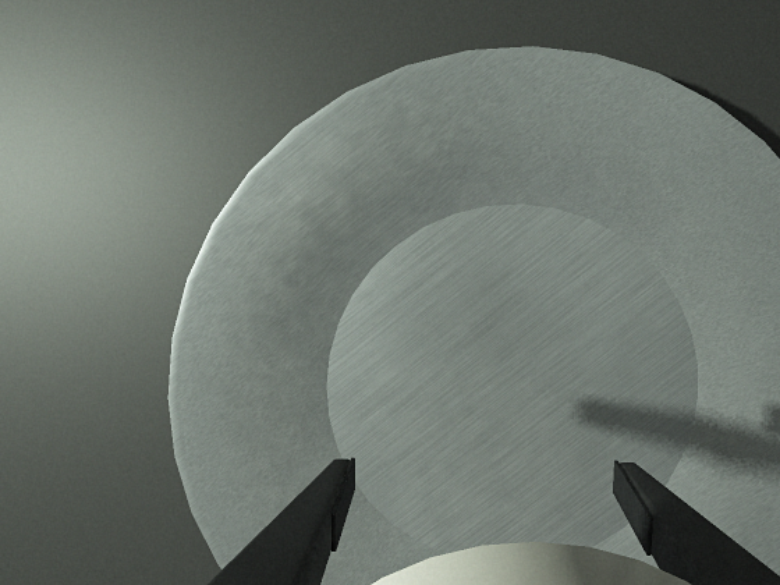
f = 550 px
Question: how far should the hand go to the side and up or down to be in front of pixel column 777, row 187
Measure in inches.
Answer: 4.1 in to the right, then 2.8 in up.

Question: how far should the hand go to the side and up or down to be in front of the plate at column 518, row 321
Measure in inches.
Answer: 0.7 in to the right, then 0.8 in up.

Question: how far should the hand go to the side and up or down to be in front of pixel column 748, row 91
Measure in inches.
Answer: 4.1 in to the right, then 4.2 in up.

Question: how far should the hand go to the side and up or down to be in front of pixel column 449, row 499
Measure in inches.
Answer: 0.3 in to the left, then 2.0 in down.

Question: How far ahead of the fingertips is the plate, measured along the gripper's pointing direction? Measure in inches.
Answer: 2.9 in.

